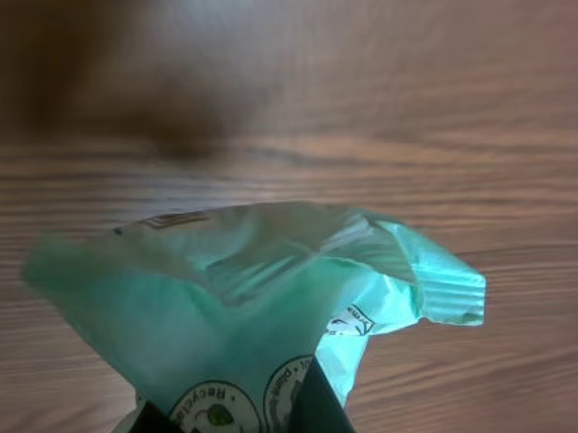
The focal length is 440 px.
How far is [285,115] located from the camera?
19.8 cm

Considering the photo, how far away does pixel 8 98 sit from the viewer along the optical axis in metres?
0.162

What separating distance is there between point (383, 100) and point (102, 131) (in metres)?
0.125

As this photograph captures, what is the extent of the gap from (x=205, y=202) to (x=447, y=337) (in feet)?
0.629

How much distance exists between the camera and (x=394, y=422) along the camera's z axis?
0.338 m

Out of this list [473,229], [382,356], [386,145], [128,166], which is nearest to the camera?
[128,166]

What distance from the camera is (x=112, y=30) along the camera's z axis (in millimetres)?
162

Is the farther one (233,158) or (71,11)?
(233,158)

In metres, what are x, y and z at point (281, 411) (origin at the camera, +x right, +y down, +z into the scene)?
(-0.001, 0.029, 0.066)

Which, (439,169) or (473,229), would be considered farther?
(473,229)

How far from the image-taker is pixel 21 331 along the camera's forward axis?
0.706 ft

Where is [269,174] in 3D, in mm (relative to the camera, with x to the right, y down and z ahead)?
(-10, -20, 210)

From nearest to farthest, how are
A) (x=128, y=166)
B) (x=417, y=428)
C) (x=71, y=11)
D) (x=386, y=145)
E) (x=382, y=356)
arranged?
(x=71, y=11)
(x=128, y=166)
(x=386, y=145)
(x=382, y=356)
(x=417, y=428)

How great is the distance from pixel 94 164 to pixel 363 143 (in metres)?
0.124

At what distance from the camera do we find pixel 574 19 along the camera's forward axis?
0.214 metres

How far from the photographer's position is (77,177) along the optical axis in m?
0.185

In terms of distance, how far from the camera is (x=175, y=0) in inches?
6.42

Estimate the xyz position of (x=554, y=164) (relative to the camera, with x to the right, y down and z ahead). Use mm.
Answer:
(140, -28, 253)

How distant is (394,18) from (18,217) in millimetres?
185

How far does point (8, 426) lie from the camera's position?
0.245 m

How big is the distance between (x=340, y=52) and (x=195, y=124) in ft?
0.225

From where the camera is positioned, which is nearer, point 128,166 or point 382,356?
point 128,166

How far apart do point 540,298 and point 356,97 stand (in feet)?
0.655
